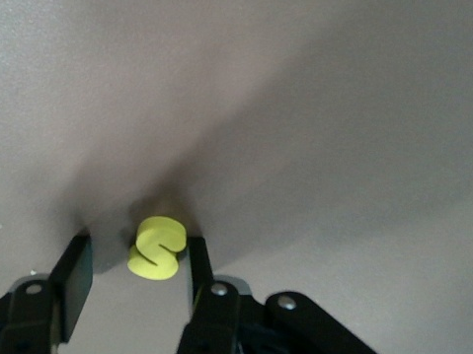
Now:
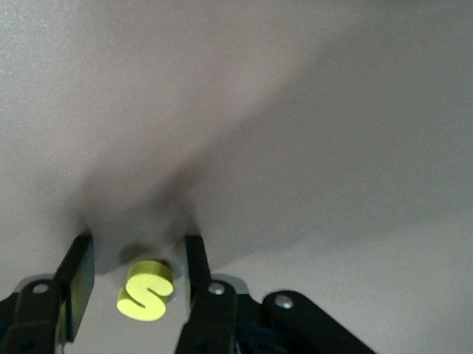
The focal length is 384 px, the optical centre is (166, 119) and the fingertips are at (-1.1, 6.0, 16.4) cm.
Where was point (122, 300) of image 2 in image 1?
[133, 258]
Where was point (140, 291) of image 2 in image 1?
[151, 247]
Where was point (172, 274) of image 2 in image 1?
[183, 233]
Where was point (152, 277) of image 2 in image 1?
[163, 231]
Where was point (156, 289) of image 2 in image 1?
[168, 244]
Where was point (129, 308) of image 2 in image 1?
[140, 266]
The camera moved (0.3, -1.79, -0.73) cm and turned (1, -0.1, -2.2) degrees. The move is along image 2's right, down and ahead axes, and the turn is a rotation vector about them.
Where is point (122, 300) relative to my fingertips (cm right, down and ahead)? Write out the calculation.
In image 1: (133, 258)
Lens distortion: small
Corrected for the turn = (133, 258) rotated by (-1, 0.1, 2.2) degrees = (128, 264)
Parallax in y = 264 - 300 = -36 px
Pixels from centre = 264 - 119 = 145 px
Depth = (focal length · move down - pixels from centre · move ahead) / parallax = (384 · (-1.79) - 145 · (-0.73)) / (-36) = (-687.36 - (-105.85)) / (-36) = -581.51 / (-36) = 16.2 cm
Right of the camera = (x - centre x) · depth / focal length = (122 - 166) · 16.2 / 384 = -1.9 cm
Down from the camera = (y - centre y) · depth / focal length = (300 - 119) · 16.2 / 384 = 7.6 cm
From the fingertips = (right, down, depth) - fingertips = (-1.9, 7.6, 16.2) - (-1.1, 6.0, 16.4) = (-0.8, 1.6, -0.2) cm
Between the fingers? maybe
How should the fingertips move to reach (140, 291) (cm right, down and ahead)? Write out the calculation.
In image 1: (151, 247)
Lens distortion: small
Corrected for the turn = (151, 247) rotated by (-1, 0.1, 2.2) degrees = (147, 254)
Parallax in y = 254 - 291 = -37 px
Pixels from centre = 254 - 119 = 135 px
Depth = (focal length · move down - pixels from centre · move ahead) / parallax = (384 · (-1.79) - 135 · (-0.73)) / (-37) = (-687.36 - (-98.55)) / (-37) = -588.81 / (-37) = 15.9 cm
Right of the camera = (x - centre x) · depth / focal length = (140 - 166) · 15.9 / 384 = -1.1 cm
Down from the camera = (y - centre y) · depth / focal length = (291 - 119) · 15.9 / 384 = 7.1 cm
From the fingertips = (right, down, depth) - fingertips = (-1.1, 7.1, 15.9) - (-1.1, 6.0, 16.4) = (0.0, 1.1, -0.5) cm
Between the fingers? maybe
